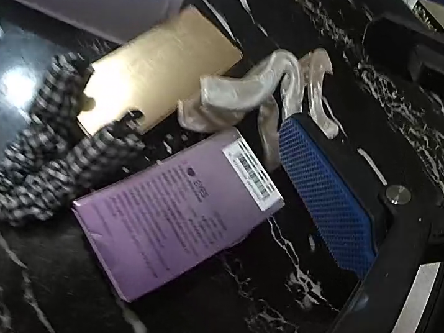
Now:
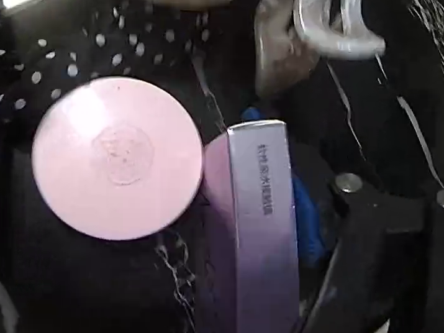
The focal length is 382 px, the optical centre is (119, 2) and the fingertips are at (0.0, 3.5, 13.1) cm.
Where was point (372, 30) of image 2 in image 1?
[332, 116]
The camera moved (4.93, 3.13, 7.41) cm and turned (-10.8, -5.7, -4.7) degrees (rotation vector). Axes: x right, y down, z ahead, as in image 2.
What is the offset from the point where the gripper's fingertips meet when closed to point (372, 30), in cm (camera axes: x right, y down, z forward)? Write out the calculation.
Match in image 1: (332, 116)
Lens distortion: too large to triangulate
Depth ≈ 15.2 cm
Right of the camera ≈ 12.0 cm
Down from the camera ≈ 1.3 cm
From the fingertips = (right, down, depth) - fingertips = (12.0, 1.3, 15.2) - (0.0, 3.5, 13.1) = (12.0, -2.2, 2.1) cm
If I closed now, would that point be between the fingertips? no
